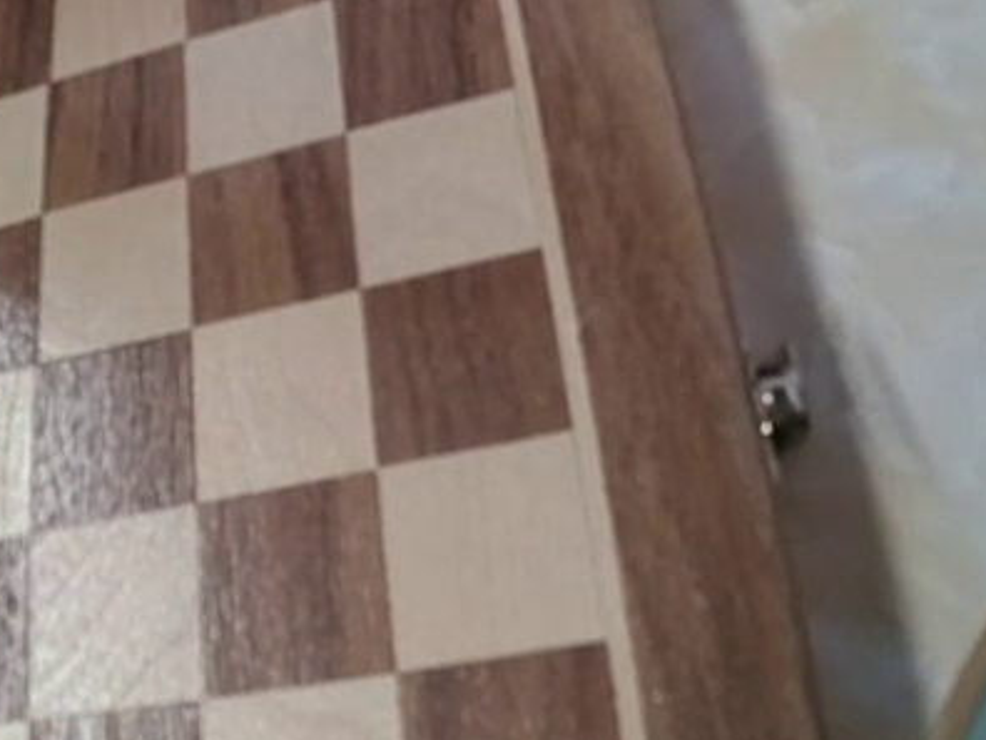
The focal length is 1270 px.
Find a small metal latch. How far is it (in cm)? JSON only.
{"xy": [773, 379], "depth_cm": 18.4}
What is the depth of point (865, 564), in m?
0.182
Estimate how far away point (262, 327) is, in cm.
20.6
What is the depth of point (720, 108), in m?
0.222
